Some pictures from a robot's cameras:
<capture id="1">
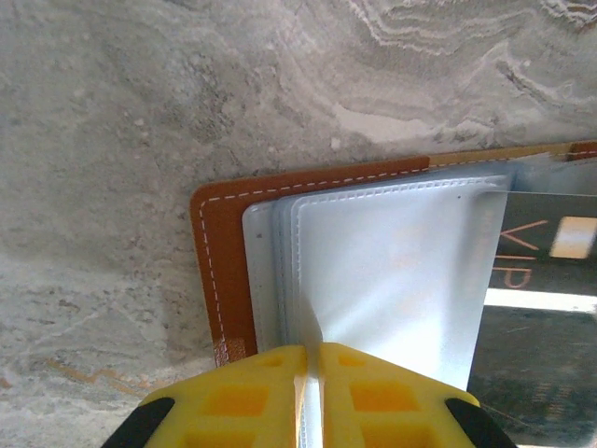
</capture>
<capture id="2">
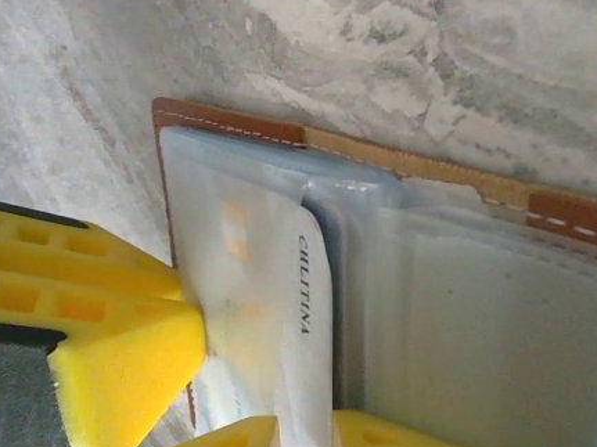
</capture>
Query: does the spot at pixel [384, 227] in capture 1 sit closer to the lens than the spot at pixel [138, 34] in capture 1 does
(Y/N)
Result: N
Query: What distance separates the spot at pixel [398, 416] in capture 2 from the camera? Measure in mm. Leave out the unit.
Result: 83
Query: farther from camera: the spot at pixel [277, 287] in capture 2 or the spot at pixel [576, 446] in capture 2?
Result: spot at pixel [277, 287] in capture 2
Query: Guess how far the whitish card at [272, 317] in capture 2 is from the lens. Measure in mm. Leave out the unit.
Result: 98
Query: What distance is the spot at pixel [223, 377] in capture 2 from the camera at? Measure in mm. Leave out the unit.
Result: 123
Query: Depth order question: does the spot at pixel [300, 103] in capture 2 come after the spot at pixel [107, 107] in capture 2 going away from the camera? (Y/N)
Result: N
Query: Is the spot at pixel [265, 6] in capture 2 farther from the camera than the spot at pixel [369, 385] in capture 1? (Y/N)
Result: Y
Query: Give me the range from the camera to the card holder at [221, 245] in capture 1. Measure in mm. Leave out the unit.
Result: 80
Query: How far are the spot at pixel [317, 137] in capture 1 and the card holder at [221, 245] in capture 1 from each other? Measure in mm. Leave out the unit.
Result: 32
